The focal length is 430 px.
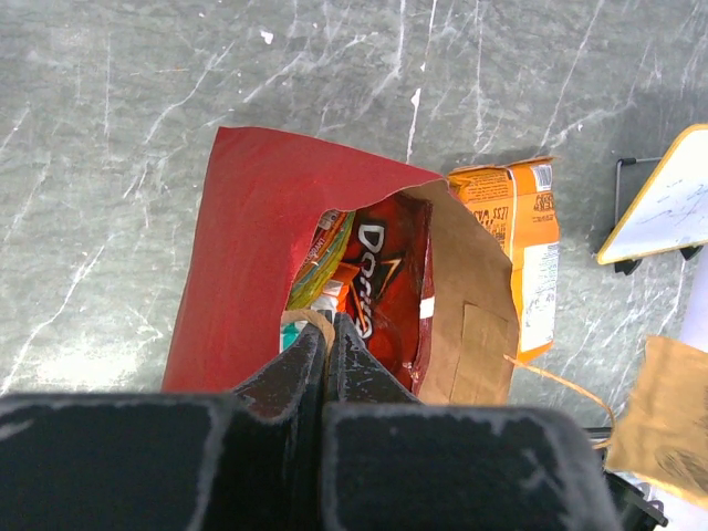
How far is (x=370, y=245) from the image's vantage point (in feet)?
1.199

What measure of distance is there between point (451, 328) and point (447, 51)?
1.099ft

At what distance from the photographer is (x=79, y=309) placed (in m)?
0.410

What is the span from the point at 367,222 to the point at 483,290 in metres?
0.111

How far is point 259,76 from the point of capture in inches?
17.23

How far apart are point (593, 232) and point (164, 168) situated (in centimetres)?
58.9

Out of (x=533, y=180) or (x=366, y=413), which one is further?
(x=533, y=180)

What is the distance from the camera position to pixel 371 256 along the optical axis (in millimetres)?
366

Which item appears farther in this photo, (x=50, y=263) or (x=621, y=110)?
(x=621, y=110)

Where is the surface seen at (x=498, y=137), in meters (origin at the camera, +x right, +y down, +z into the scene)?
(0.187, -0.168, 0.555)

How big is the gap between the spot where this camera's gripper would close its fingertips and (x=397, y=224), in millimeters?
206

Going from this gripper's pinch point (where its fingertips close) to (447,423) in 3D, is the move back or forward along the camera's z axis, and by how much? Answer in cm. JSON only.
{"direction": "back", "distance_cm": 11.7}

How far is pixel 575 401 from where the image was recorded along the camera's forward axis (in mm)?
687

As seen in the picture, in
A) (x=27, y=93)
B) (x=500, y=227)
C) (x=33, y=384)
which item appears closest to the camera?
(x=27, y=93)

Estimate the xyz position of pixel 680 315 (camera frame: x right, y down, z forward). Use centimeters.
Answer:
(57.8, 8.3, 75.5)

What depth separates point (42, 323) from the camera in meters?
0.401

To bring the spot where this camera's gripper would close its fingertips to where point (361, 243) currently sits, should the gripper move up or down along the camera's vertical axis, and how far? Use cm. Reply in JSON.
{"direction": "up", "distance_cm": 4.0}

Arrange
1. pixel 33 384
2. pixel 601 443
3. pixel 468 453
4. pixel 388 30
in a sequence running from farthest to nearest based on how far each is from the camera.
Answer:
pixel 601 443, pixel 388 30, pixel 33 384, pixel 468 453

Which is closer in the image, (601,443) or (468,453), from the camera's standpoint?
(468,453)

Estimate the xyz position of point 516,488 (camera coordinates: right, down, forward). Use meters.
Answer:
(0.011, 0.015, 0.029)

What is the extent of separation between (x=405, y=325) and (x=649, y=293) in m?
0.587

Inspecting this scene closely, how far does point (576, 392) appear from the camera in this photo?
68.5 cm

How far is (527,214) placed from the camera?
0.539m

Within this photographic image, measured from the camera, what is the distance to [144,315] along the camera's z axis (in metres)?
0.432

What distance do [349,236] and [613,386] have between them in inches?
23.70

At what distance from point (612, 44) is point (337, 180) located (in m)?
0.619

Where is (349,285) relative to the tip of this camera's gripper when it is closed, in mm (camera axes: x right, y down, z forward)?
(-5, -4, 232)
